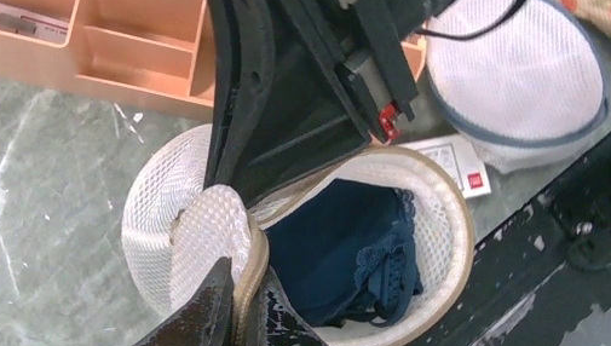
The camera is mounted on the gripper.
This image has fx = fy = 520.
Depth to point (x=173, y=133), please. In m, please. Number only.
0.423

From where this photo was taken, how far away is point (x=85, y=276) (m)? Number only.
0.380

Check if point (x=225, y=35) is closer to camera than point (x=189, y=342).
no

